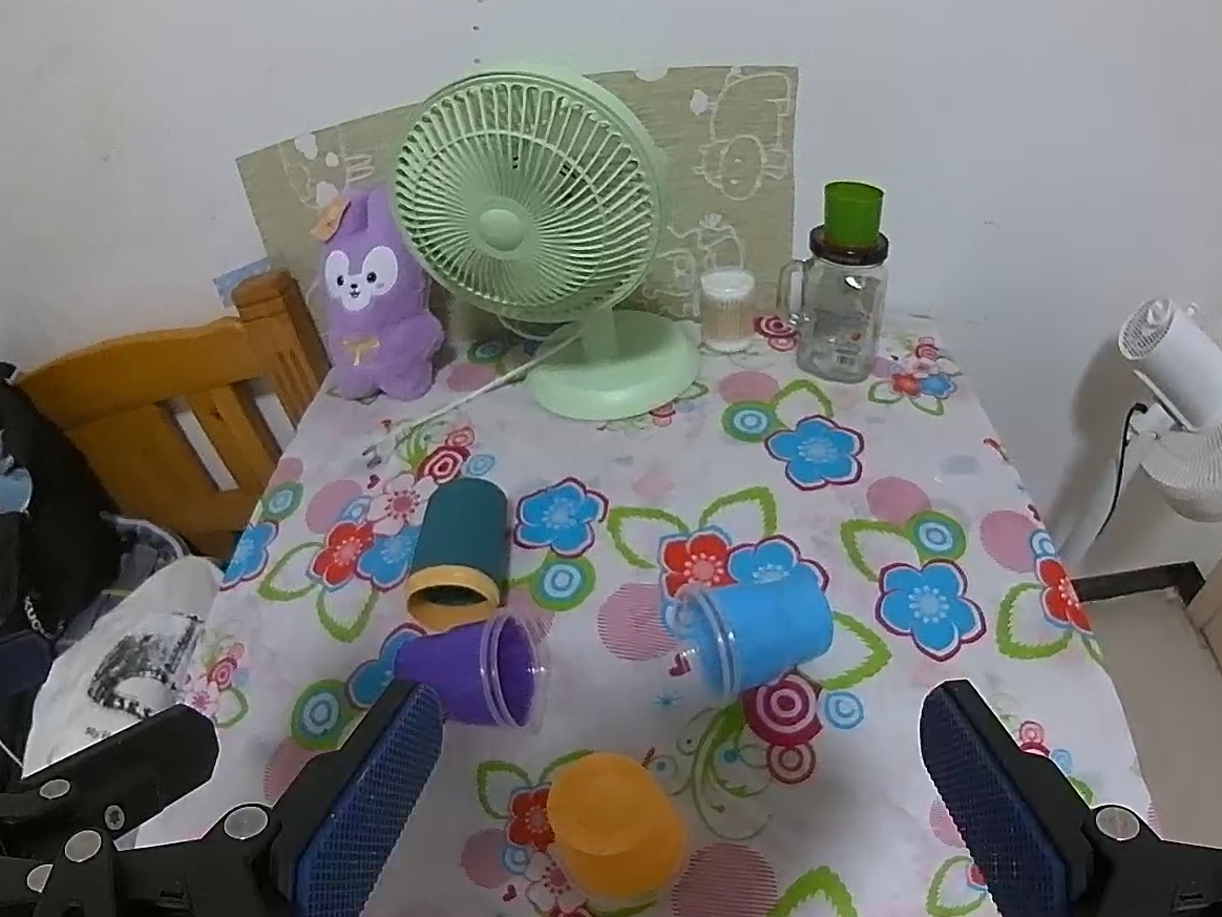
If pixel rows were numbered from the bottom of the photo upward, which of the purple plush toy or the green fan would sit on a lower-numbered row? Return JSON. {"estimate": "the purple plush toy"}
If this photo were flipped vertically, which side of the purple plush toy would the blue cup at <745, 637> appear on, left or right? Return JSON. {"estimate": "right"}
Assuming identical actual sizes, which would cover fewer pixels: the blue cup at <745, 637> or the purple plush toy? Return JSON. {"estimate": "the purple plush toy"}
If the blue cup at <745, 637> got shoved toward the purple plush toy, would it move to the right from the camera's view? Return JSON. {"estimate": "no"}
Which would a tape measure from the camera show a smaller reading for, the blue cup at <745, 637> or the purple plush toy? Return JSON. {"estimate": "the blue cup"}
